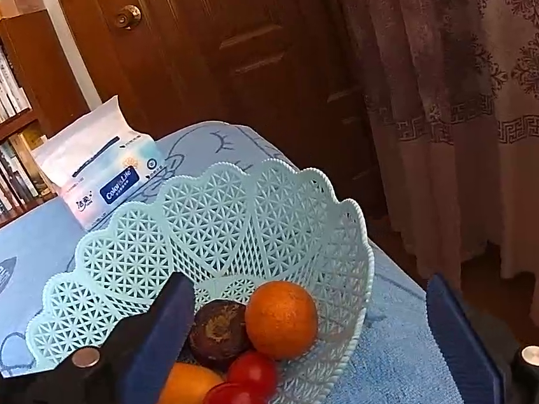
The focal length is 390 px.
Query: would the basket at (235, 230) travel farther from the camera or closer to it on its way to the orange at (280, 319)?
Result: closer
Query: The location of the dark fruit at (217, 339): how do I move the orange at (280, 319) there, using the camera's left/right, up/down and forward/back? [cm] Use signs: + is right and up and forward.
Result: (-3.5, -1.9, 1.6)
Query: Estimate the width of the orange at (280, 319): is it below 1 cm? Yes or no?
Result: No.
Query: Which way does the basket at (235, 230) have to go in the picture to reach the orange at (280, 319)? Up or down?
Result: down
